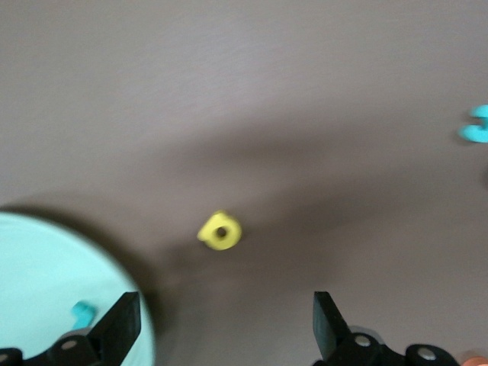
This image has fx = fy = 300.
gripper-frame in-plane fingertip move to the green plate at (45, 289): Left 14.1 cm, down 2.0 cm.
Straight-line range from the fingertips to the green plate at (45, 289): 15.2 cm.
